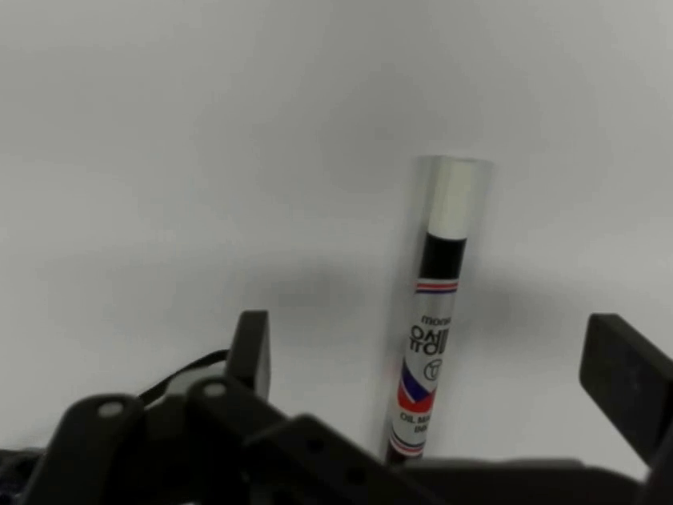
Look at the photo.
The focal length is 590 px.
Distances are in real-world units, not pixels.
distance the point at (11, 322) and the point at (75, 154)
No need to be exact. approximately 3 inches
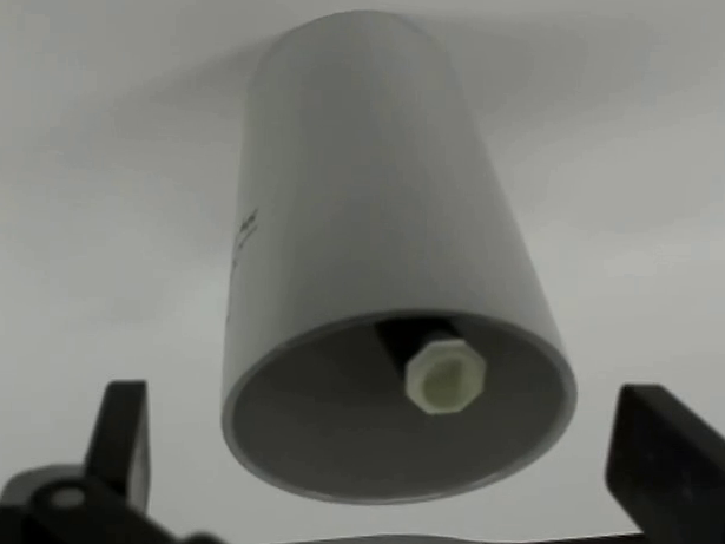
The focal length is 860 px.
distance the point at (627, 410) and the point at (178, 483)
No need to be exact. approximately 14 inches
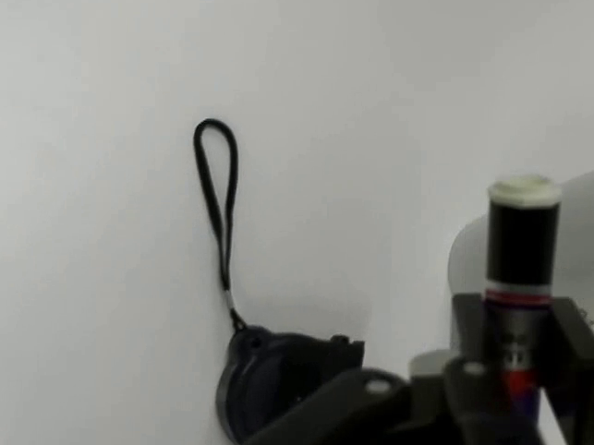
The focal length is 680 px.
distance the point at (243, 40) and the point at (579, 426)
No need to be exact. approximately 11 inches
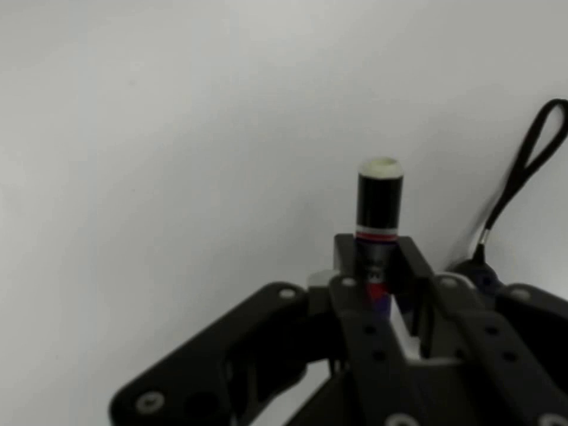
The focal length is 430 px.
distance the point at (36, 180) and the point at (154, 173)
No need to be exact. approximately 2 inches
